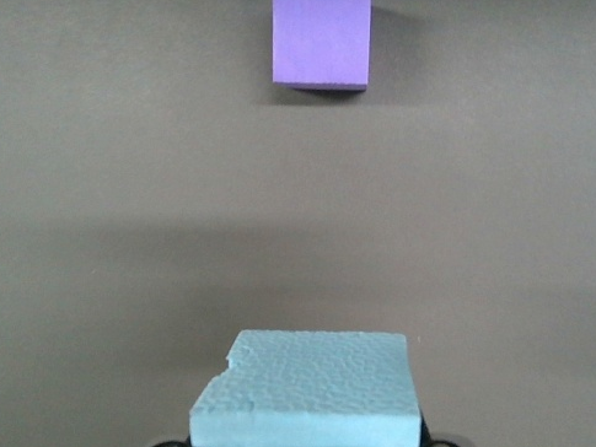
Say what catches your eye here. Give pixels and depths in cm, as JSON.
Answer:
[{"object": "light blue block", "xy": [307, 424], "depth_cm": 11.4}, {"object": "purple block", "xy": [321, 34], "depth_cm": 30.2}]

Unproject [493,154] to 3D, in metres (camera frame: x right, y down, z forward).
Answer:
(0.151, -0.054, 0.357)

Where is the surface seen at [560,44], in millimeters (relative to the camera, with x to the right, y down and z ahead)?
(192, -131, 336)

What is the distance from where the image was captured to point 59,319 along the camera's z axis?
0.433 meters

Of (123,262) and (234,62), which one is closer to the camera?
(234,62)

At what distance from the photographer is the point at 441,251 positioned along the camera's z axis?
37.7cm

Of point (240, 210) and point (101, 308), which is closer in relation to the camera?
point (240, 210)

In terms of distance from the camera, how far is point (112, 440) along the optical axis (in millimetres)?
453

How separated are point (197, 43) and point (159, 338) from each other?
24.7 cm

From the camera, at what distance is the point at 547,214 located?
1.181ft

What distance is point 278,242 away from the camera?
1.290ft

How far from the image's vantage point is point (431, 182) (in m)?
0.368

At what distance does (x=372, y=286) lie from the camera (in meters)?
0.390

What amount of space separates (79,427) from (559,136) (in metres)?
0.492

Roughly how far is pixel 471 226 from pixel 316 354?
25.8 centimetres

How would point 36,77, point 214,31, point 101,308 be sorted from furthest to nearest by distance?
point 101,308 → point 36,77 → point 214,31

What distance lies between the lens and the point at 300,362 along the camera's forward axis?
14.5 centimetres

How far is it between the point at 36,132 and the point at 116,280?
13.4cm
